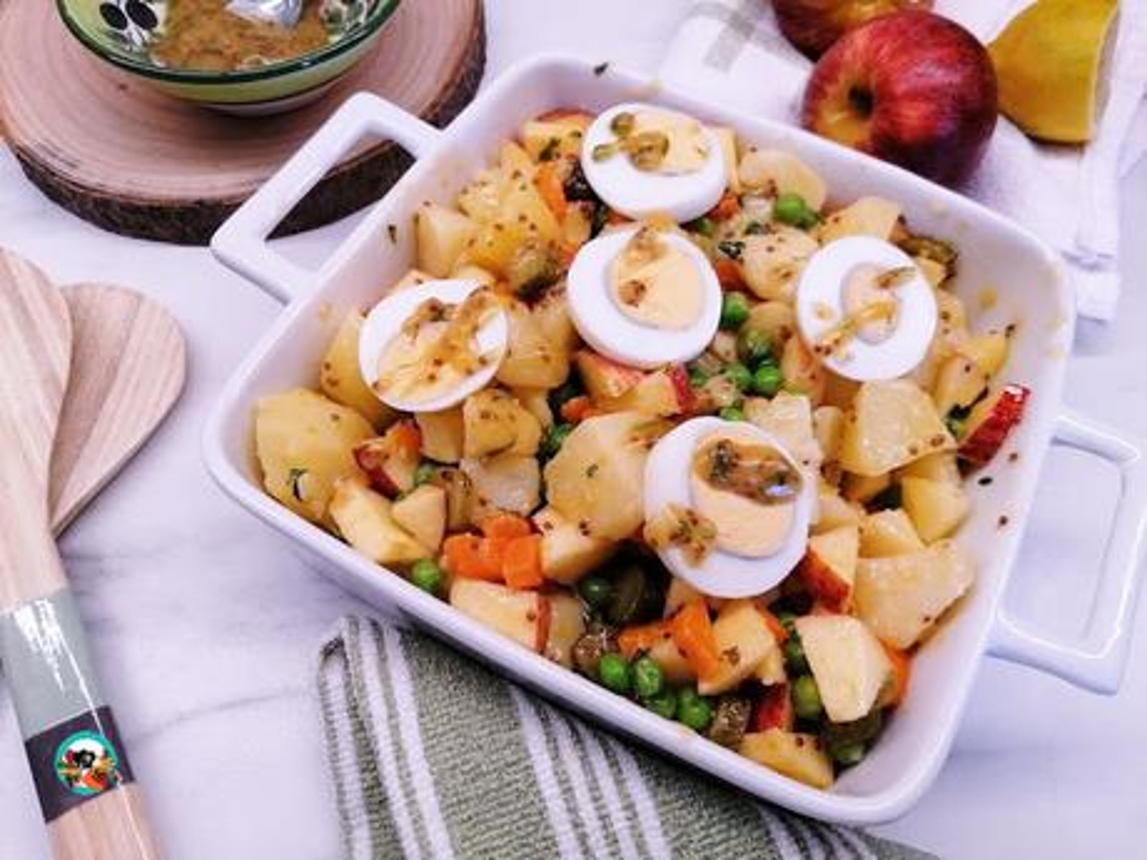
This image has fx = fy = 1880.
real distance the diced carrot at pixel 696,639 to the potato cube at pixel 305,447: 5.0 inches.
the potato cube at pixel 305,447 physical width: 1.4 inches.
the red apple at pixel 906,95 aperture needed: 2.5 inches.
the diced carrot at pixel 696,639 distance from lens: 20.4 inches.
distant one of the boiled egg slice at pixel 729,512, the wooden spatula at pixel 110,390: The wooden spatula.
